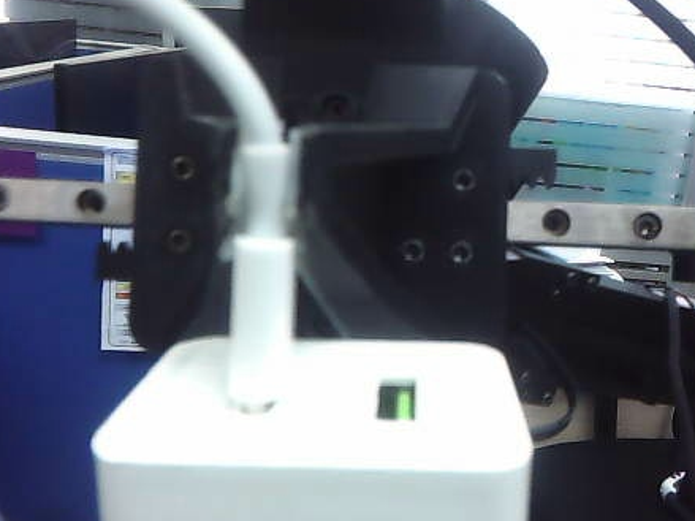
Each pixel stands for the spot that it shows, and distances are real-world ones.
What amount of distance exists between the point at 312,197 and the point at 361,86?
8.3 cm

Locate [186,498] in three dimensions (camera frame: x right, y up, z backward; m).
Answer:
(-0.016, -0.024, -0.077)

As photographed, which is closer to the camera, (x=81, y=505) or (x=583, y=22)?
(x=81, y=505)

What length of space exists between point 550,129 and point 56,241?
5.032ft

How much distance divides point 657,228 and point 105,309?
667 mm

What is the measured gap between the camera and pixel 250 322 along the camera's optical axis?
0.083m

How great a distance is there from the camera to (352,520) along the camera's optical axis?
0.076m

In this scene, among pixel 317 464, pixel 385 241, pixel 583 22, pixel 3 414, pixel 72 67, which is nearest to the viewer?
pixel 317 464

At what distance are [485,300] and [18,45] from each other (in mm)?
1579

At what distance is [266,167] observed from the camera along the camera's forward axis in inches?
3.22

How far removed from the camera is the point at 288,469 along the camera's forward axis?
0.248ft

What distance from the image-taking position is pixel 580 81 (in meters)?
1.901

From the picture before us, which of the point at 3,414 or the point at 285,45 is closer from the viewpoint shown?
the point at 285,45

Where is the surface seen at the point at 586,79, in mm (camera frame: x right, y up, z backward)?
(650, 492, -1900)

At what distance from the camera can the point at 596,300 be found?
28.2 centimetres

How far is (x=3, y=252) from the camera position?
0.728 metres

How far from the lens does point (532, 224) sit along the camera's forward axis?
0.161 m

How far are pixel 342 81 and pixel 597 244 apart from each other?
7.0 centimetres

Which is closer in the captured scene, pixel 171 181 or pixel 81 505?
pixel 171 181

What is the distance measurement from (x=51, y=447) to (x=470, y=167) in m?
0.758

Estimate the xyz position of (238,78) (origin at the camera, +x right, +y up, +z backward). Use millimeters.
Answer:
(-12, 21, -82)

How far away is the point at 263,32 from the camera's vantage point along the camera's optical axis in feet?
0.549

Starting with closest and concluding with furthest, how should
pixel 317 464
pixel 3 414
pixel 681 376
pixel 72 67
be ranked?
pixel 317 464 < pixel 681 376 < pixel 3 414 < pixel 72 67
